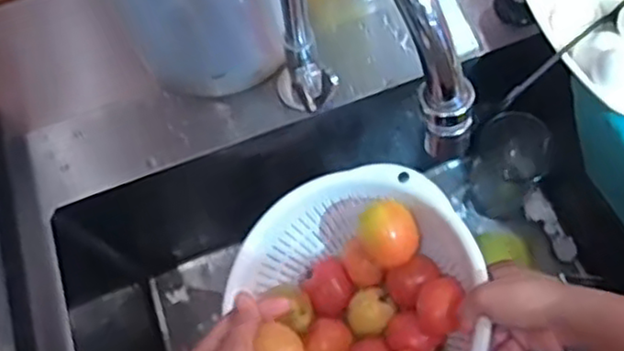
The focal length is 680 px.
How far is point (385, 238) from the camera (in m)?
0.57
